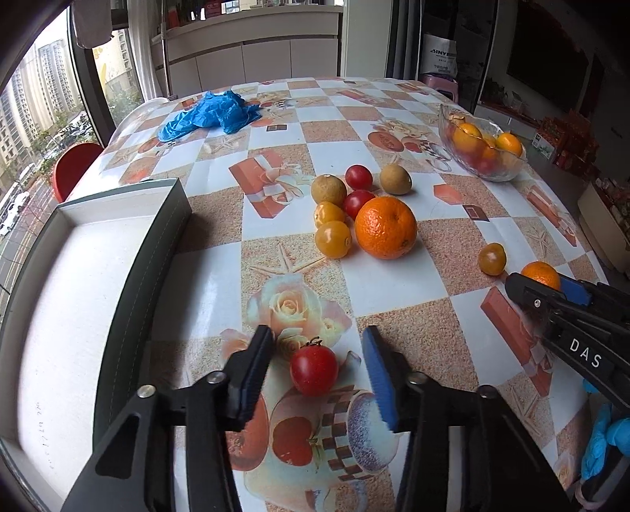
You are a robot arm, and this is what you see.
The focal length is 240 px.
Which is closer to where the photo was taken from, point (404, 426) or point (336, 328)?
Point (404, 426)
Hey, which is nearer the camera, point (278, 166) or point (126, 340)?
Point (126, 340)
Tell me the distance from the viewpoint to point (212, 286). I need it in millimetres.
143 millimetres
How far off is point (208, 352) from whoever took this picture? I need it in millimetres.
120 millimetres
does the camera sit more than 80 millimetres from point (218, 317)
Yes
How far is it from point (212, 286) over to point (404, 426)? I need it in millimetres.
131 millimetres
How long would a straight line from point (218, 317) to point (336, 328) be? I need it in millimetres.
69 millimetres
